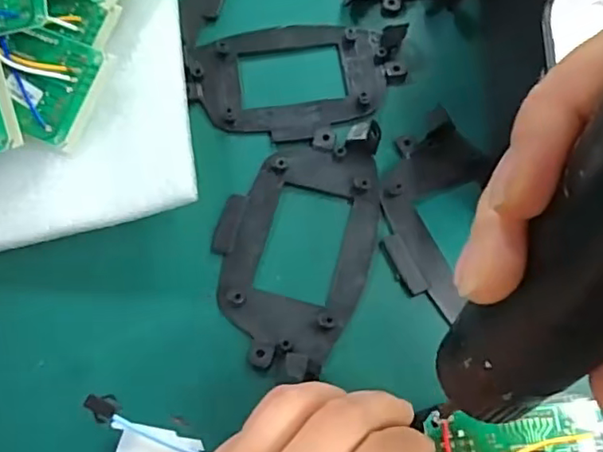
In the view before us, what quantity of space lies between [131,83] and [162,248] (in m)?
0.077

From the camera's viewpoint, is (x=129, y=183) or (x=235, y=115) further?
(x=235, y=115)

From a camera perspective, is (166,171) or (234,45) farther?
(234,45)

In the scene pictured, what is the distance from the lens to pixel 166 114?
27.0 cm

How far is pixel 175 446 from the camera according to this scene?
22.1 cm

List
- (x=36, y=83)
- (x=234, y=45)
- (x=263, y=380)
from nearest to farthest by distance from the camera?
(x=263, y=380) < (x=36, y=83) < (x=234, y=45)

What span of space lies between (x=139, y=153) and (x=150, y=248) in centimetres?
4.3

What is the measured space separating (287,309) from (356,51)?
0.145 m

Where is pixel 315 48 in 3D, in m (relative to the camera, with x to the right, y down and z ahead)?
(0.008, -0.095, 0.320)

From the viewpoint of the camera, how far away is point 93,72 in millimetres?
276

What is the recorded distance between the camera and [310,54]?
0.318 metres

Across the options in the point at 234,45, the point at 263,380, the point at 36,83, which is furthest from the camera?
the point at 234,45

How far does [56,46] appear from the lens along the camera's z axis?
280mm

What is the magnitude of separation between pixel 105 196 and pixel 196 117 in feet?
0.204

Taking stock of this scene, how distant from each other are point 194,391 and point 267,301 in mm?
48

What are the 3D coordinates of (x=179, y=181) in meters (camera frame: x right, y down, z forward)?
(-0.053, -0.019, 0.258)

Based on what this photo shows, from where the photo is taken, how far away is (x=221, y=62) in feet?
1.026

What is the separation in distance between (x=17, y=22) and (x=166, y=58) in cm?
6.7

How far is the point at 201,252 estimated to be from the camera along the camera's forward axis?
0.272 meters

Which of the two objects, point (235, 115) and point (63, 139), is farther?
point (235, 115)

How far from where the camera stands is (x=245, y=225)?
0.278 meters

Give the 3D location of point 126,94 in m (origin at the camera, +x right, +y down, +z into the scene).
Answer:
(-0.080, -0.060, 0.272)

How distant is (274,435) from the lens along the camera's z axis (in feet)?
0.637
